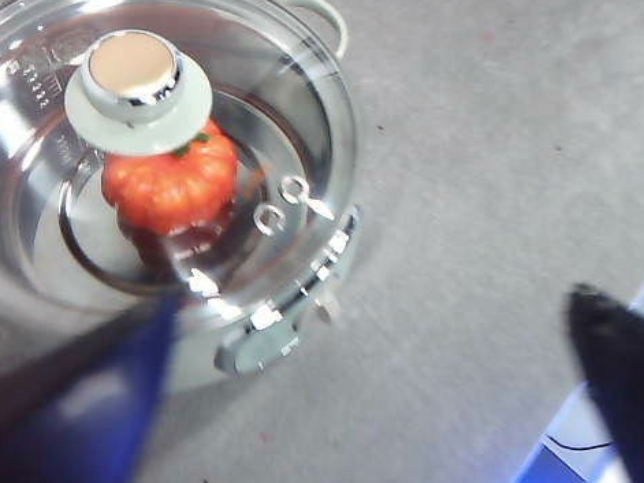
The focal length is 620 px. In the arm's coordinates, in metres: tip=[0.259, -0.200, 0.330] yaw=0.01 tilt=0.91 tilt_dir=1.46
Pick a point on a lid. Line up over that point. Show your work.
Lid: at (146, 145)
Where the gripper would land: (302, 475)
Offset right in the picture ≈ -0.093 m
Offset up in the picture ≈ 0.132 m
Picture right, in the arm's axes = (cos(yaw), sin(yaw)) = (cos(0.01), sin(0.01)) = (1.000, 0.010)
Picture up, in the arm's axes = (-sin(yaw), cos(yaw)) = (-0.010, 1.000)
Move = offset right · picture right + offset up · picture up = -0.093 · (1.000, 0.010) + 0.132 · (-0.010, 1.000) = (-0.094, 0.131) m
Goal = tip + move = (0.259, -0.200) + (-0.094, 0.131) = (0.165, -0.069) m
Distance to move = √((-0.094)² + 0.131²) = 0.161 m
Already lined up (within 0.02 m)? 0.161 ≥ 0.02, so no
